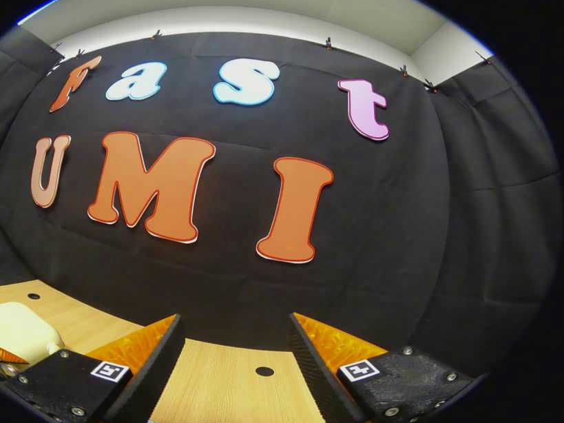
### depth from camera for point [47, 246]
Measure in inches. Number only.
16.9

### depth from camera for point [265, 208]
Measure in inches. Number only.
21.6

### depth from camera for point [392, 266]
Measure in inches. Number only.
24.4

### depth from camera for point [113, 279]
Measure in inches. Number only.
18.8

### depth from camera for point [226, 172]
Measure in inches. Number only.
21.0

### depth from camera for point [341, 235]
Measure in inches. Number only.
23.1

